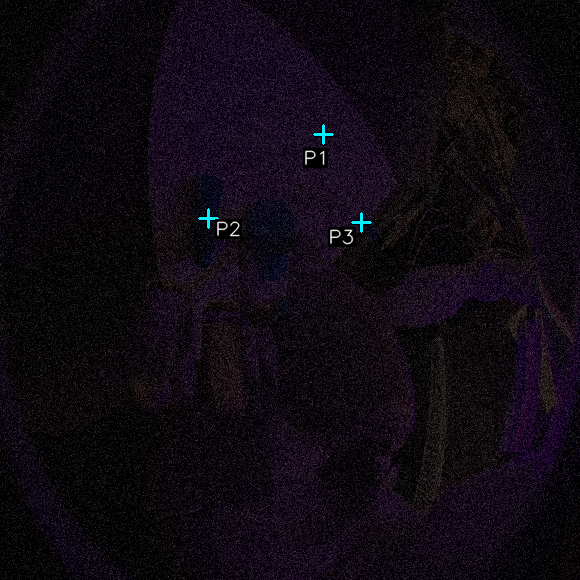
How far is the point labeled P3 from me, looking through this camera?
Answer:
0.248 m
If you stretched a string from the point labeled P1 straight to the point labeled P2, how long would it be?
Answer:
0.092 m
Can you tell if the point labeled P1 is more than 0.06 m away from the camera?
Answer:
yep
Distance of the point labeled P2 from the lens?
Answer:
0.076 m
